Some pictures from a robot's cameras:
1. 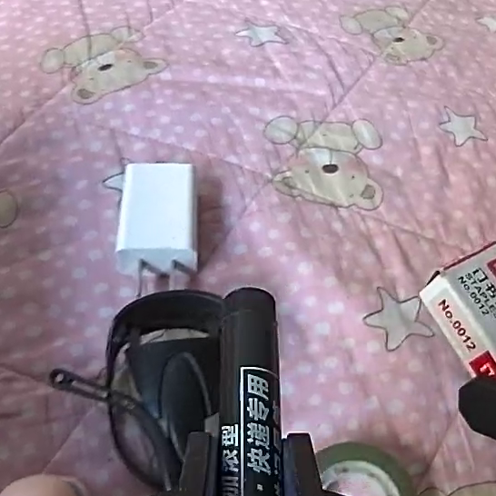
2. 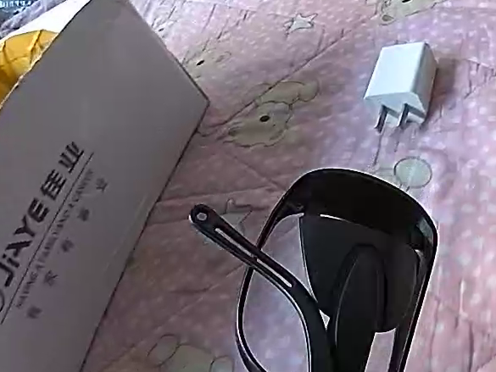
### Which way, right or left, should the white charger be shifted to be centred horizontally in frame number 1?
right

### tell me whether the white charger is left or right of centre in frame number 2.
right

